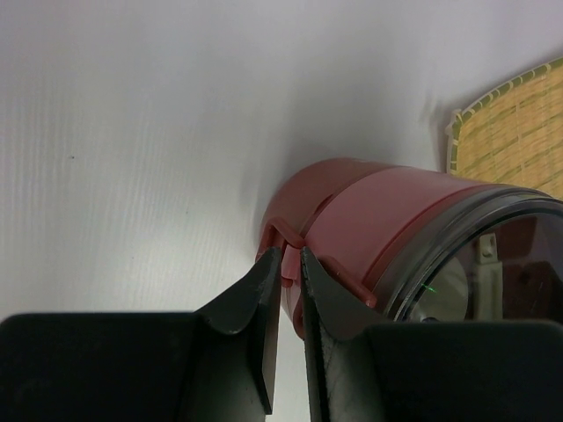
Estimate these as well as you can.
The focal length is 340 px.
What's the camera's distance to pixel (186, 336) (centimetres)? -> About 3.6 cm.
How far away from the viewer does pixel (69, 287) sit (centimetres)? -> About 25.3 cm.
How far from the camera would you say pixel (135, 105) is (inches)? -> About 9.4 in.
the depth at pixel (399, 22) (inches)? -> About 11.4 in.
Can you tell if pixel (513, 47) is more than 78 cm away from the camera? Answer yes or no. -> No.
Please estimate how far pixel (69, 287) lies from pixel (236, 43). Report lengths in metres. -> About 0.219 m.
